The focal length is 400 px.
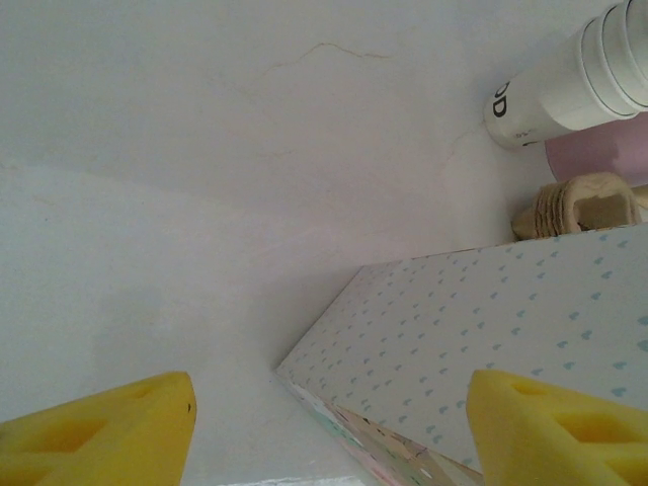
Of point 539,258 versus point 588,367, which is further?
point 539,258

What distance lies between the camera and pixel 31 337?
8.83 inches

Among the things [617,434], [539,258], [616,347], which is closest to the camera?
[617,434]

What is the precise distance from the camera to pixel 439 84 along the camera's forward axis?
38.9 centimetres

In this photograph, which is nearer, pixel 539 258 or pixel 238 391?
pixel 539 258

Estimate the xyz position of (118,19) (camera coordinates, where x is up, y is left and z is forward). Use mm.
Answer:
(152, 140, 269)

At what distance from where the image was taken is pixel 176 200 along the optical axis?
0.269m

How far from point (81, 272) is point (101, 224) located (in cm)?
3.2

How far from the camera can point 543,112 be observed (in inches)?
13.84

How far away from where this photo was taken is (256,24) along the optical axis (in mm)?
313

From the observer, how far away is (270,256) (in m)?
0.291

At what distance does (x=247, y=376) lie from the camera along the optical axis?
0.272 m

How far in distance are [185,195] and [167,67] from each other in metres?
0.093

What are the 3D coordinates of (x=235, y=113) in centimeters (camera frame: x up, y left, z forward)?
(9.5, 6.6, 29.5)

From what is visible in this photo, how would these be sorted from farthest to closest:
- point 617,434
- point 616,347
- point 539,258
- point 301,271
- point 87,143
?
point 301,271, point 87,143, point 539,258, point 616,347, point 617,434

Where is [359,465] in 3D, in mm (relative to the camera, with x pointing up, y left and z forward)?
(-167, -27, 297)

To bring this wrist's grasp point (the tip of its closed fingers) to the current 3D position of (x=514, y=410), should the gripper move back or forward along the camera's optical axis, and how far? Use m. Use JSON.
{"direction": "back", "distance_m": 0.022}

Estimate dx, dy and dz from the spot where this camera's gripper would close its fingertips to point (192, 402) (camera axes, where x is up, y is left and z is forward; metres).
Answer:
(-0.003, 0.033, 0.001)

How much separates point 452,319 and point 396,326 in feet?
0.121

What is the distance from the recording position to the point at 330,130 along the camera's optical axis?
328mm

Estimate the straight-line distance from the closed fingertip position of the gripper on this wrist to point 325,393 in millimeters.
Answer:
122

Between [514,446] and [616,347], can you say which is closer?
[514,446]

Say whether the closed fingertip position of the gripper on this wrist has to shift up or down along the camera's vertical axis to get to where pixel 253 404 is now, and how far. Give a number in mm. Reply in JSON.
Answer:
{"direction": "down", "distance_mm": 76}

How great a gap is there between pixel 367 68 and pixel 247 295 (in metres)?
0.225

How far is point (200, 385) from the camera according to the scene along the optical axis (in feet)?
0.850

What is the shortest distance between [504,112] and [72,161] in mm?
367

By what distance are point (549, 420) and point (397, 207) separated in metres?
0.287
